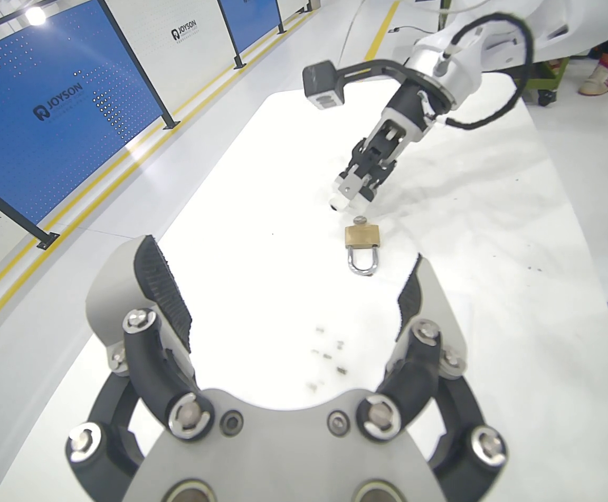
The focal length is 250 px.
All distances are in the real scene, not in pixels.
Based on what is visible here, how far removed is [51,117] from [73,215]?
26.10 inches

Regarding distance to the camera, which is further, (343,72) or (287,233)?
(287,233)

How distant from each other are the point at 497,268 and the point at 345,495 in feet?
1.040

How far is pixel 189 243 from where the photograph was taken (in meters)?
0.406

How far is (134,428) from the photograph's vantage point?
0.822 feet

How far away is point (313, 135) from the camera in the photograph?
530 mm

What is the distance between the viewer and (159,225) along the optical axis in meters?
1.493

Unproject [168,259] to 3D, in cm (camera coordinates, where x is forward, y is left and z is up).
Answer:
(39.1, 21.6, -1.4)

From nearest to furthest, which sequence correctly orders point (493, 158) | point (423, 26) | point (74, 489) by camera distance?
point (74, 489) < point (493, 158) < point (423, 26)

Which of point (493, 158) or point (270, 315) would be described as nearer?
point (270, 315)

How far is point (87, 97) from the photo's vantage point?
1634mm

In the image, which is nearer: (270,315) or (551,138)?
(270,315)

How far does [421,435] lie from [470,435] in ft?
0.622

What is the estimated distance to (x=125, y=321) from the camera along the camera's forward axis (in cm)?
7.5

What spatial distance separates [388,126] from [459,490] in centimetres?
28.9

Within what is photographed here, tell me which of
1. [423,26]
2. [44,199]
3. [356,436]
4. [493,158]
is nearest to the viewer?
[356,436]

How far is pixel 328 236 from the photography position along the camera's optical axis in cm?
36.0

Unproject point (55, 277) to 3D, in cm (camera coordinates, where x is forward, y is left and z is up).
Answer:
(138.2, 148.9, -16.4)

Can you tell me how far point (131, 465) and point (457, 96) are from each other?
34.3 cm

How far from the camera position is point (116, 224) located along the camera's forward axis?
5.157ft

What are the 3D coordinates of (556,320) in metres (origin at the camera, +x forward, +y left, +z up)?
(0.240, -0.246, -0.068)

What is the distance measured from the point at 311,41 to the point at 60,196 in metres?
3.294

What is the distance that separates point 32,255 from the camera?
1.489 metres
